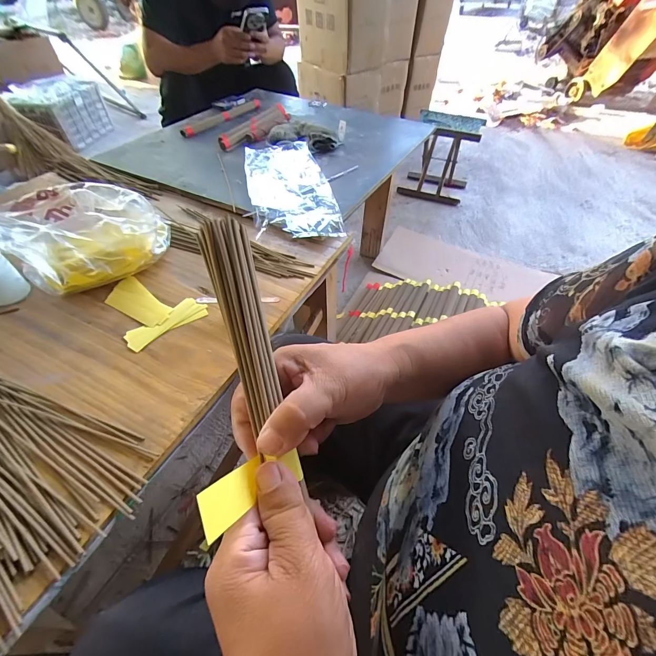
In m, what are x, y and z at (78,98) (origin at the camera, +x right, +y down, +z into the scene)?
(-1.477, -1.359, 1.904)

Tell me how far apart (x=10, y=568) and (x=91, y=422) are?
0.14 m

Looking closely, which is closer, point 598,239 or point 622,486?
point 622,486

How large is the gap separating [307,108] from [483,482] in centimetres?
120.1

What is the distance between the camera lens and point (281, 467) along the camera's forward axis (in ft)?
0.57

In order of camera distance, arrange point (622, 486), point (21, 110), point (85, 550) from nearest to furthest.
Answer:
point (622, 486) → point (85, 550) → point (21, 110)

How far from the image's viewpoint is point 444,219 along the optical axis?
1.43m

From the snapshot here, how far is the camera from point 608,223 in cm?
140.7

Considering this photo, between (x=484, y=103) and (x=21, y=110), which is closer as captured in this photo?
(x=21, y=110)

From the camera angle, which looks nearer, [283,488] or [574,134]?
[283,488]

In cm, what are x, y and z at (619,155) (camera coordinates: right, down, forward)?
(169.0, -100.3, 186.7)

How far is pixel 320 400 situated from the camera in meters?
0.18

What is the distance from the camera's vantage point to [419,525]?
19.0 centimetres

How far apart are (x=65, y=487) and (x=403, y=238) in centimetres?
121.4

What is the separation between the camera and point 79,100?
191.0 cm

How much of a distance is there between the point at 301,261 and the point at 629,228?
1571 millimetres

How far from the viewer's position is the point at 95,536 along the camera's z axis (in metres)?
0.30

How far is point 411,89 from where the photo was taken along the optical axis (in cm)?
184.0

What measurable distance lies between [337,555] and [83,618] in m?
0.73

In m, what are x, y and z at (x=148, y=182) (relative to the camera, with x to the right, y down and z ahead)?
(-0.415, -0.336, 0.743)

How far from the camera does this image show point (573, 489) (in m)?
0.13

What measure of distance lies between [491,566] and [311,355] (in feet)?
0.45

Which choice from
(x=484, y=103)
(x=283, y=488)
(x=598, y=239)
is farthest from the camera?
(x=484, y=103)
